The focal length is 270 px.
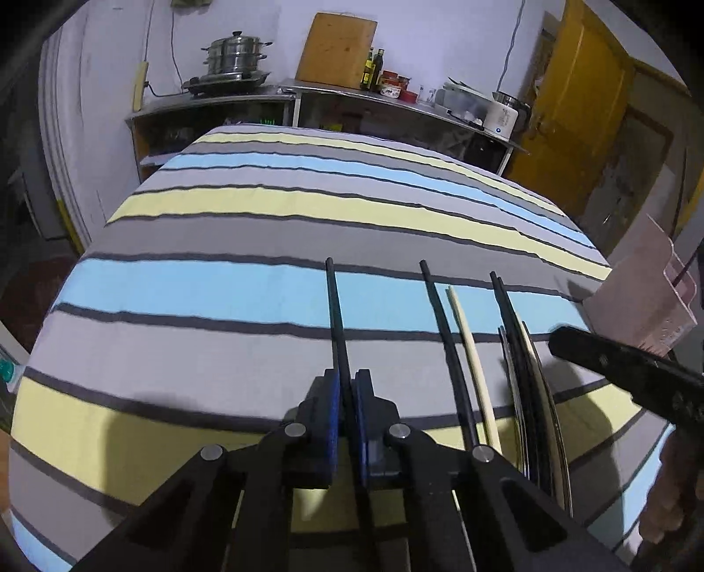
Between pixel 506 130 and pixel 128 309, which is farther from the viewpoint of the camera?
pixel 506 130

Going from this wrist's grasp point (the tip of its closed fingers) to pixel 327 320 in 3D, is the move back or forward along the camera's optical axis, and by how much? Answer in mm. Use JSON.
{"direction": "forward", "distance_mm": 19}

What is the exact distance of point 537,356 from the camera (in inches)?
6.28

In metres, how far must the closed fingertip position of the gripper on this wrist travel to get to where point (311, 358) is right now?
0.021

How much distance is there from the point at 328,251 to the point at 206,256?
85mm

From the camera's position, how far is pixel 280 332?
0.139m

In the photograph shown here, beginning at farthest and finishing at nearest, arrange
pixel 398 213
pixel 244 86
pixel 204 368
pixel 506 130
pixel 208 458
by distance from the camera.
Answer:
pixel 506 130
pixel 244 86
pixel 398 213
pixel 204 368
pixel 208 458

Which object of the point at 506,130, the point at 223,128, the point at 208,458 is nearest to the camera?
the point at 208,458

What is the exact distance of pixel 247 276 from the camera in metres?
0.157

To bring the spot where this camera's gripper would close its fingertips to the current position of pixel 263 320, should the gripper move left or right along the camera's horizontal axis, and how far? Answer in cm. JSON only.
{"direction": "left", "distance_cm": 4.6}

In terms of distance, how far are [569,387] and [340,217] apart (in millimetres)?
231

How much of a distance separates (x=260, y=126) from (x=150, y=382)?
0.449 m

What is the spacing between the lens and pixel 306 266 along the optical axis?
0.566 ft

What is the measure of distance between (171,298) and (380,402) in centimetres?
13.0

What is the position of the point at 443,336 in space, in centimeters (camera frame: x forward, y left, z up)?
(15.8, -5.8, -1.8)

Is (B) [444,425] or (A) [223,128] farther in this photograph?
(A) [223,128]

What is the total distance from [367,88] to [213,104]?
30.98 inches

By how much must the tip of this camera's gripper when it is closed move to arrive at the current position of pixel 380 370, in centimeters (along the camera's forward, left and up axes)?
(0.6, -1.7, 0.2)

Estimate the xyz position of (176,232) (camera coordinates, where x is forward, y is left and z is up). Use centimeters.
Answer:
(17.1, 13.1, 5.7)

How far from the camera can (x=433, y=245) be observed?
0.708 feet

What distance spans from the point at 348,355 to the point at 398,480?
0.078 metres

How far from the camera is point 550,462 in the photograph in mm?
109

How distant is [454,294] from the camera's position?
0.599ft

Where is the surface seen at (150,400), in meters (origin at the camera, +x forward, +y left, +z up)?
(0.099, 0.096, -0.045)

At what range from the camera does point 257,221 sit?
0.194 meters

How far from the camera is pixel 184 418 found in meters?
0.099
